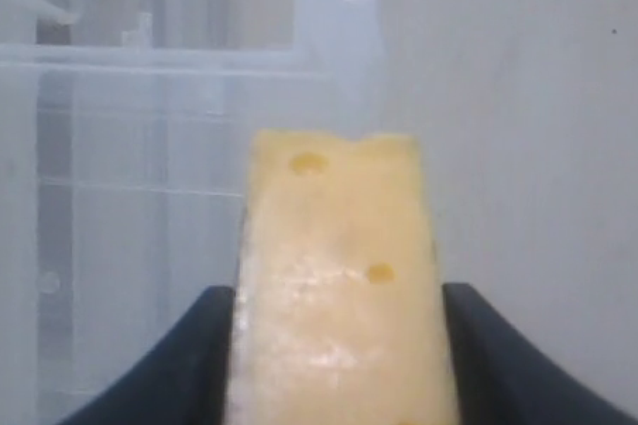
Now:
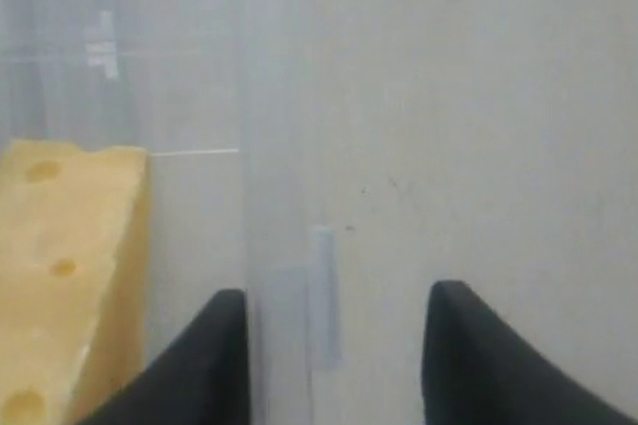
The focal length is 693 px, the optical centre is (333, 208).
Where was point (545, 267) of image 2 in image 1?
[568, 303]
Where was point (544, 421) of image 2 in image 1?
on the gripper
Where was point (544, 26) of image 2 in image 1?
[586, 96]
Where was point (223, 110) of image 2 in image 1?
hidden
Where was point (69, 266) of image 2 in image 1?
moved
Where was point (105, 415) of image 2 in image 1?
on the gripper
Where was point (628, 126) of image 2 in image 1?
out of view
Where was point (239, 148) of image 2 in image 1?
hidden
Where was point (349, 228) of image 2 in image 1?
hidden
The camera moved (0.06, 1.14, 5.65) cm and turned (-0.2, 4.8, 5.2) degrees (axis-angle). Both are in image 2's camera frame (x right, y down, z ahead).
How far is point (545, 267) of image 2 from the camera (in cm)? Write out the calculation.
In image 1: (568, 303)
Lens distortion: small
Without the rotation = (568, 303) rotated by (0.2, -4.8, -5.2) degrees = (512, 280)
Shift in x = 512 - 545 = -33 px
Pixels from centre = 512 - 333 = 179 px
Depth = (focal length * move right - pixels from centre * move ahead) / shift = (693 * 0.06 - 179 * 5.65) / (-33) = (41.58 - 1011.35) / (-33) = -969.77 / (-33) = 29.4 cm
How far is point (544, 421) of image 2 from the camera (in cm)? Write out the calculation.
In image 1: it moves with the camera, so can't triangulate
Estimated depth: about 8.1 cm
